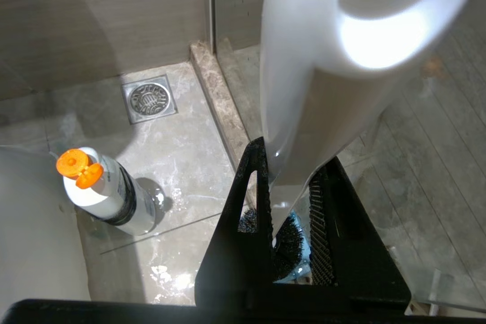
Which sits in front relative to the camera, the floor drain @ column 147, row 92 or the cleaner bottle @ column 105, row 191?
The cleaner bottle.

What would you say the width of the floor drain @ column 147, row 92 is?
9.7 centimetres.

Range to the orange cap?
29.8 centimetres.

